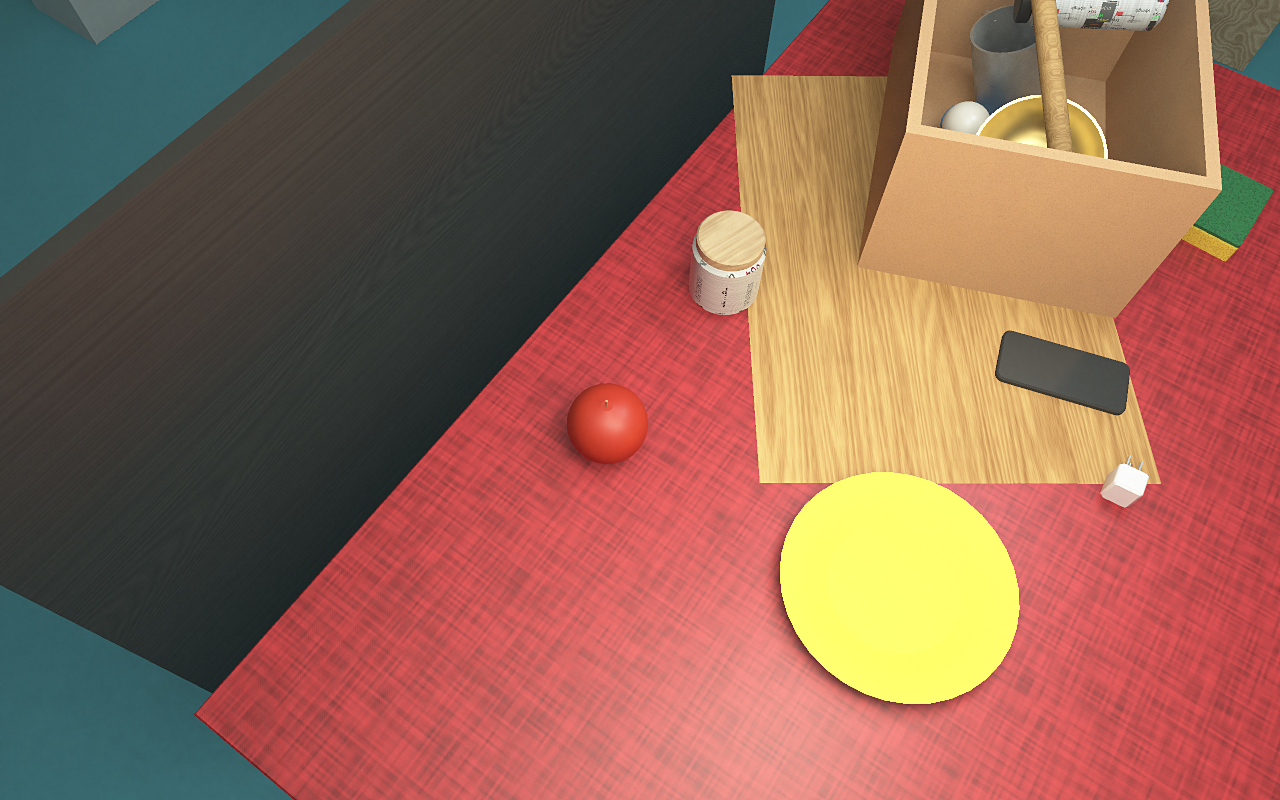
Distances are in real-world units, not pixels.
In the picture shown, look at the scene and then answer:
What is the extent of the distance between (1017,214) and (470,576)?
674 millimetres

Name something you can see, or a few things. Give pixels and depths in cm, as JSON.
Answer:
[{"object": "sponge", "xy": [1229, 215], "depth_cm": 111.3}, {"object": "phone", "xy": [1063, 372], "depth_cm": 103.4}]

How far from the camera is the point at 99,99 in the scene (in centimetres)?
247.4

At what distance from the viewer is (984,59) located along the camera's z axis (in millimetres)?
1121

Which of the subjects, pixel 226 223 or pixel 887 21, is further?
pixel 887 21

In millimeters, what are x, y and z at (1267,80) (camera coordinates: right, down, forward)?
(1722, -877, 2562)

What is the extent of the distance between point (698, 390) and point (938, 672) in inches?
14.75

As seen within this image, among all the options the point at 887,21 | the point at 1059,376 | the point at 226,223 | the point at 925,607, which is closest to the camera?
the point at 226,223

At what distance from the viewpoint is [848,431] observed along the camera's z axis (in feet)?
3.299

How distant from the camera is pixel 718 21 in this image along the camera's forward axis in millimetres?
1494

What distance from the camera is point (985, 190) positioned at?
95.7 cm

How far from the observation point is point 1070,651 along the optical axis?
89.6cm

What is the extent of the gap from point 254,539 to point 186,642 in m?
0.145

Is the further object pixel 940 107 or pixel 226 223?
pixel 940 107

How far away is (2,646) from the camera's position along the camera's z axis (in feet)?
5.875

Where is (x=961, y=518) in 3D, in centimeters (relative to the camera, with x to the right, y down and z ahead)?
(32.4, 12.0, 94.2)

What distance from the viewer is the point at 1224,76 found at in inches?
50.02

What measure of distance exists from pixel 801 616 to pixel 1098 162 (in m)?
0.522
